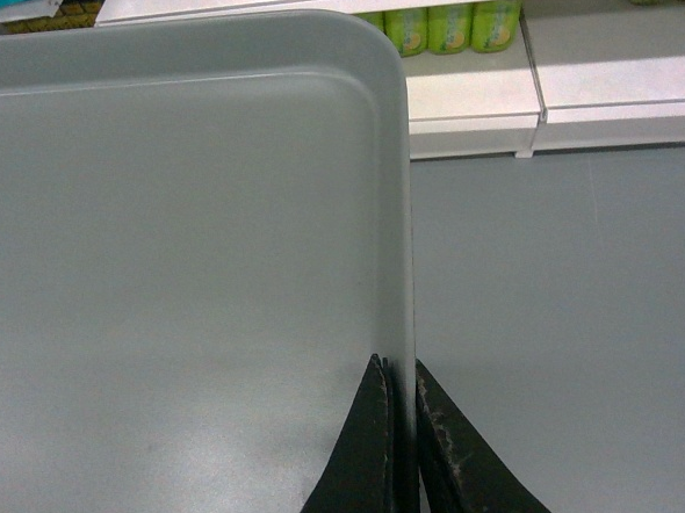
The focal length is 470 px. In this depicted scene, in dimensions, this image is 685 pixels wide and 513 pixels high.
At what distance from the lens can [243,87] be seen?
15.2 centimetres

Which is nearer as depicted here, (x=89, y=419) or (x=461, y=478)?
(x=461, y=478)

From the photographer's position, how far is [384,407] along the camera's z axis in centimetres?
7.9

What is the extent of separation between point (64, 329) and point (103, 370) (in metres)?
0.017

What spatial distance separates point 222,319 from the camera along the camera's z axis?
0.113 meters

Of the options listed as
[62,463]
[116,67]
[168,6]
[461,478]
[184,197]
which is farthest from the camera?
[168,6]

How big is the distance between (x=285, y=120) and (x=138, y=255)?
0.059 metres

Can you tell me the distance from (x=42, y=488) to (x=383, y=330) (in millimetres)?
82

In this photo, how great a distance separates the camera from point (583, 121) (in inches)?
38.57

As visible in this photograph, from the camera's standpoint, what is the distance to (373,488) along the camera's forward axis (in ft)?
0.208

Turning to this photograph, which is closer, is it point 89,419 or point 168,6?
point 89,419

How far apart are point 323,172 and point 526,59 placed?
110.9 centimetres

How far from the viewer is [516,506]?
0.200 ft

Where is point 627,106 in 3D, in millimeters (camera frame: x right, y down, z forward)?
(588, -311, 956)

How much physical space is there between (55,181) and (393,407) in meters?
0.123

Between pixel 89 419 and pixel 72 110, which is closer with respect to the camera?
pixel 89 419

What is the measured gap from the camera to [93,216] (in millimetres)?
133

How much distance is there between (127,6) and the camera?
92.4 cm

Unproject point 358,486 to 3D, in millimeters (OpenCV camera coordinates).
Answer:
(2, 32, 63)

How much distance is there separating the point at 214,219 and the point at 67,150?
60mm

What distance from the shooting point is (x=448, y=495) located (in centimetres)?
6.5

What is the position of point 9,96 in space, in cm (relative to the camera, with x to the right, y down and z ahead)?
(-11.7, -5.6, 16.5)

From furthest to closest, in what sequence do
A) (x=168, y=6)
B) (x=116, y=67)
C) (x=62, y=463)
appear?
(x=168, y=6) → (x=116, y=67) → (x=62, y=463)
